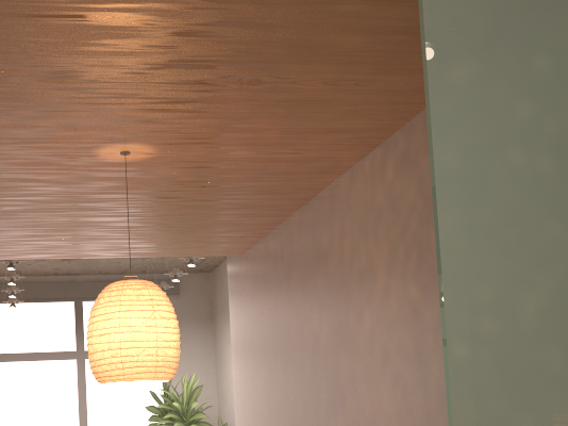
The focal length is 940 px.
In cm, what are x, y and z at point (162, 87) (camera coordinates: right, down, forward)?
(-45, -45, 350)

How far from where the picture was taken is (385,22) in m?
3.12

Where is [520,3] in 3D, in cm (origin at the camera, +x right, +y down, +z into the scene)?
(39, -34, 169)

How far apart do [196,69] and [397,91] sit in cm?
83

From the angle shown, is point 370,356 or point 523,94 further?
point 370,356

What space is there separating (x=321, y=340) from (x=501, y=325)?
12.1 ft

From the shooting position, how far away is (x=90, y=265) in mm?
10435

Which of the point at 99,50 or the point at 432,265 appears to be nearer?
the point at 99,50

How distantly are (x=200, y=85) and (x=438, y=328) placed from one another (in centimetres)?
134

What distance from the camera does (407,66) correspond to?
3.51m

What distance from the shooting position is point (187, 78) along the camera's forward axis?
3.43m

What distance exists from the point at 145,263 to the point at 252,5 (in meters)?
7.85

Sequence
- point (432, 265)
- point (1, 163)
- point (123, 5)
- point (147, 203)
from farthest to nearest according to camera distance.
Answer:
1. point (147, 203)
2. point (1, 163)
3. point (432, 265)
4. point (123, 5)

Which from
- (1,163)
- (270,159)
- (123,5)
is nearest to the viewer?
(123,5)

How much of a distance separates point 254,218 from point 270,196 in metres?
0.56

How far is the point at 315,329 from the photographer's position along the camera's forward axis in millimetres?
5312

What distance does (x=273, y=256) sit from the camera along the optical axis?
6138mm

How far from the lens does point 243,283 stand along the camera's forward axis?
693 cm

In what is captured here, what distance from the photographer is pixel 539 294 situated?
1581mm

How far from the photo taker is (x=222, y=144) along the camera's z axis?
4.24m

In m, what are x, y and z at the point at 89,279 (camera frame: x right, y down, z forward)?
(-2.31, 0.77, 11.04)

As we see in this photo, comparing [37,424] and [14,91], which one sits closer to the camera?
[14,91]

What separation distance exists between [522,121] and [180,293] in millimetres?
9863
